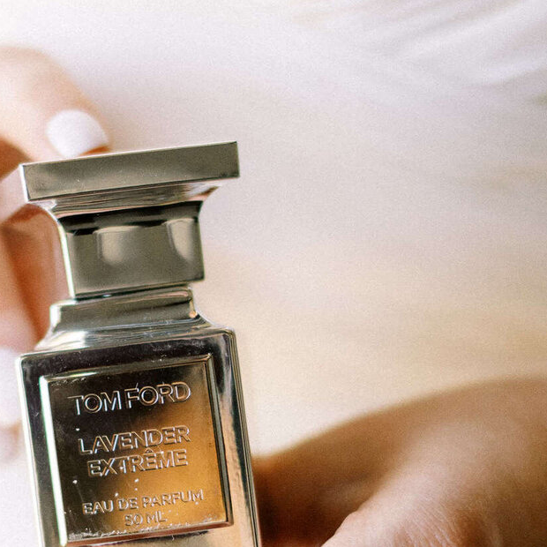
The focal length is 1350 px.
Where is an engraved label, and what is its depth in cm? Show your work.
Pixel: (136, 452)
Edge pixels: (90, 370), (180, 531)
Size in the image = sqrt((180 - 90)^2 + (531 - 370)^2) = 184 px
Actual size: about 3.8 cm
Depth = focal length * actual size / size in the image = 1350 * 3.8 / 184 = 27.9 cm
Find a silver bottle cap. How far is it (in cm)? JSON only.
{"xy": [123, 213], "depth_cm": 27.3}
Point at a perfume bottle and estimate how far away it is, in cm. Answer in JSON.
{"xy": [138, 400], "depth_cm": 27.4}
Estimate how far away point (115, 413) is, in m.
0.27
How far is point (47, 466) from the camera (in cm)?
27.7
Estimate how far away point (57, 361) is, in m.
0.27
